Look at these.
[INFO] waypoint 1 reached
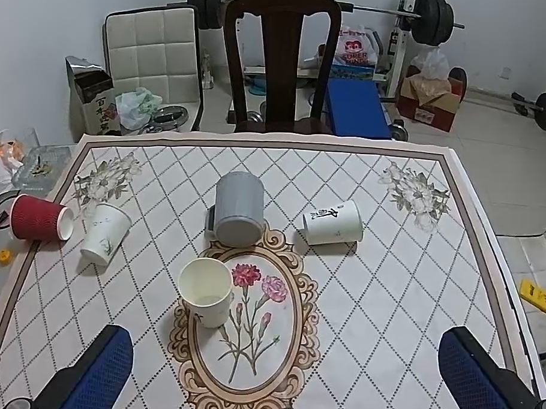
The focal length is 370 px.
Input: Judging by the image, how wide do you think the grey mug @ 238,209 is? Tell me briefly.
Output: About 3.1 inches, judging by the image.
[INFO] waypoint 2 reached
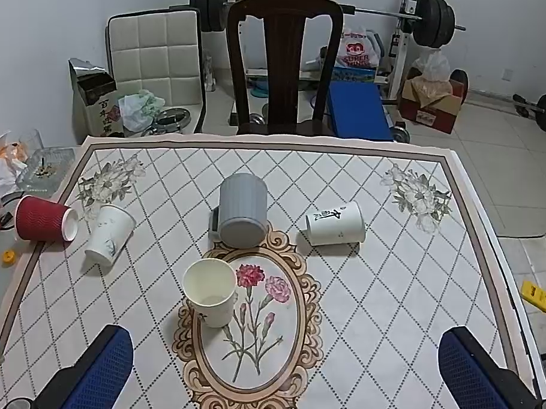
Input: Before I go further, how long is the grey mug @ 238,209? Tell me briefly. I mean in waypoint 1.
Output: 5.0 inches.
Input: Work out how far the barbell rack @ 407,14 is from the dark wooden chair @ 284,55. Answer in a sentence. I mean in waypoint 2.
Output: It's about 42.9 inches.
